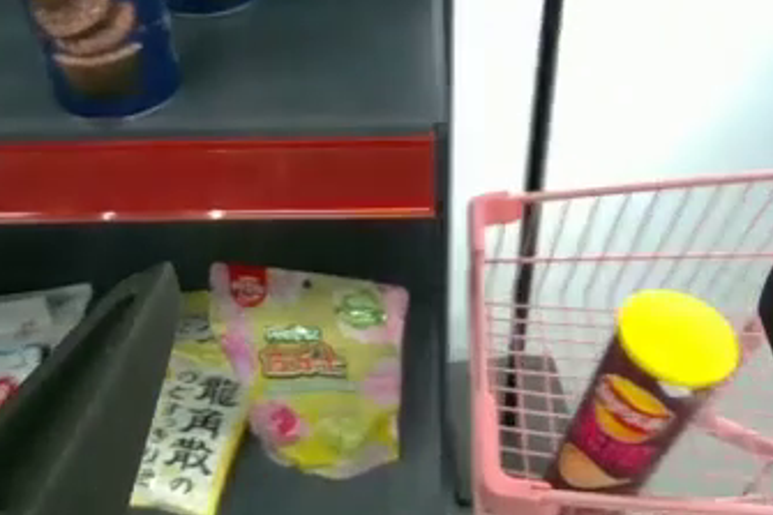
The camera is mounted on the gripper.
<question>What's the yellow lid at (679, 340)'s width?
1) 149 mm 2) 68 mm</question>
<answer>2</answer>
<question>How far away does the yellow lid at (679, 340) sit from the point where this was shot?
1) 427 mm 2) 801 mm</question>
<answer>1</answer>
